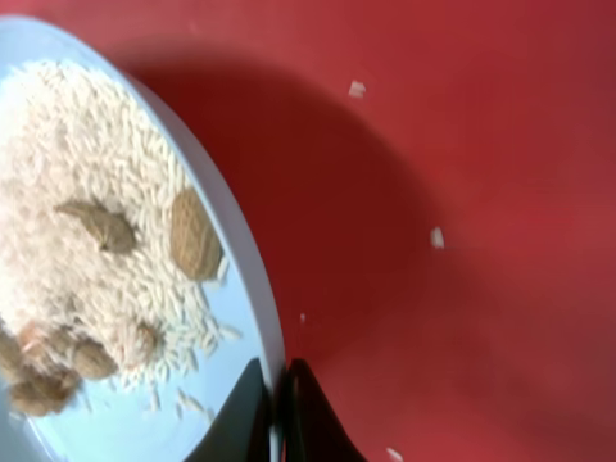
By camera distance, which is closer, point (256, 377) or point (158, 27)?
point (256, 377)

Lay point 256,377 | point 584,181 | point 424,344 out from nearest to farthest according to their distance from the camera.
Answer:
point 256,377
point 584,181
point 424,344

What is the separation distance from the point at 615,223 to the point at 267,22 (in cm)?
12.1

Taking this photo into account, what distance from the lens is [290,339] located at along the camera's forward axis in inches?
6.14

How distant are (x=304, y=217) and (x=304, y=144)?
25mm

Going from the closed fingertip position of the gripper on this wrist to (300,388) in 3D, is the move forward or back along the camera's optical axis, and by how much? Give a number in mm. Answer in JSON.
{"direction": "back", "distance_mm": 20}

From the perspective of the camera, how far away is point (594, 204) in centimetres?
12.7

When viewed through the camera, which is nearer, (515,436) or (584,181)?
(584,181)

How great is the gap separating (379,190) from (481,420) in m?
0.090

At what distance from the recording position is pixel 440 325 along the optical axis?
0.473 feet

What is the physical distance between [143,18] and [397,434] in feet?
0.571

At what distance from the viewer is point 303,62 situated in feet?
0.430

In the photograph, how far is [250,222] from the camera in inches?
5.78

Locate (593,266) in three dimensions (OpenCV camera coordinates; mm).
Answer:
(86, 11, 131)

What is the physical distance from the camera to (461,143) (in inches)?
5.07

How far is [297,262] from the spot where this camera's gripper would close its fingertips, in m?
0.058

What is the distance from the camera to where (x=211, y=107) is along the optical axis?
5.50 inches

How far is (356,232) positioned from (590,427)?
102mm

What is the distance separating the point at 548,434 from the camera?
0.147m

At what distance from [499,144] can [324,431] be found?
10.2cm

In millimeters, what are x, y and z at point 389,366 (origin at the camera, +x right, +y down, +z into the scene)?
(29, 49, 152)

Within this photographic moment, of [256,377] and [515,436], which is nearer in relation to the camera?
[256,377]

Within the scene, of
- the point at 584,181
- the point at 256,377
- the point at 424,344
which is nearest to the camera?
the point at 256,377

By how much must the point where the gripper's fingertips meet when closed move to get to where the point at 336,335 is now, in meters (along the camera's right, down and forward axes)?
(0.017, 0.004, 0.057)

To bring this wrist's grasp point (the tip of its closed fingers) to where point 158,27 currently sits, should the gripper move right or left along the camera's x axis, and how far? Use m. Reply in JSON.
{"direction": "left", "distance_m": 0.043}

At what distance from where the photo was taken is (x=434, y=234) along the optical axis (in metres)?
0.137

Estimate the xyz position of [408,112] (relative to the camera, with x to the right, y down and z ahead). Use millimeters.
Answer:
(31, -36, 129)
